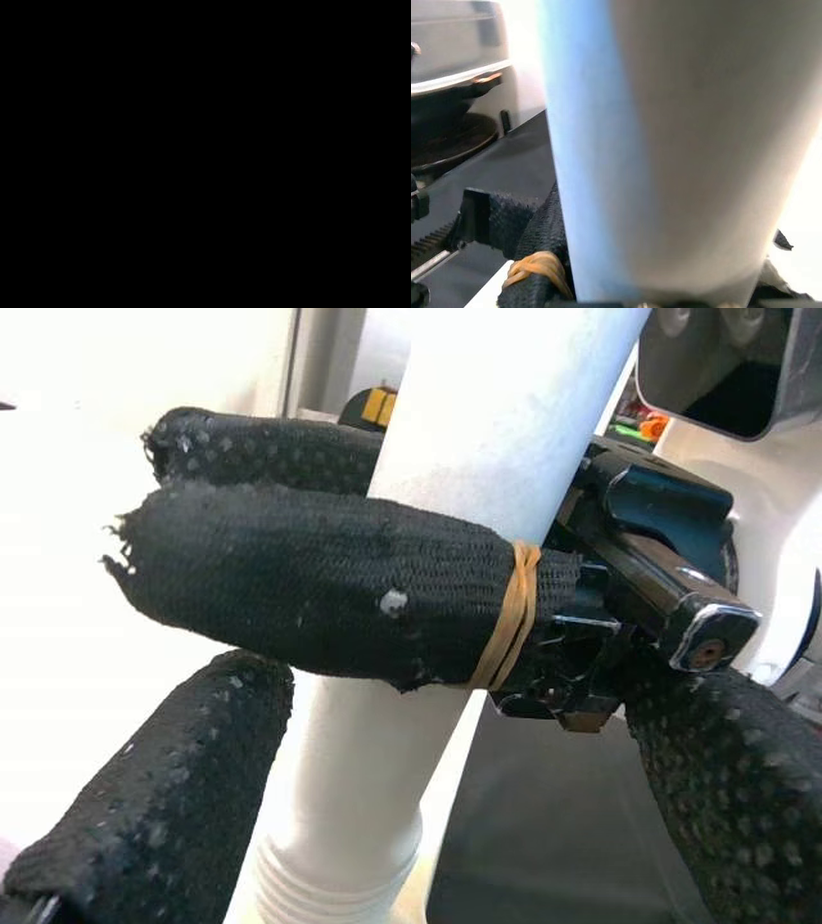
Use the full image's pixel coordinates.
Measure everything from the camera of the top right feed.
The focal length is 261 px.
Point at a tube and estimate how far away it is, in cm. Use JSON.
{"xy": [667, 147], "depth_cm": 4.4}
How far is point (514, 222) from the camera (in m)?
0.084
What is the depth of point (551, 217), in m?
0.076
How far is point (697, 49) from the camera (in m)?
0.037
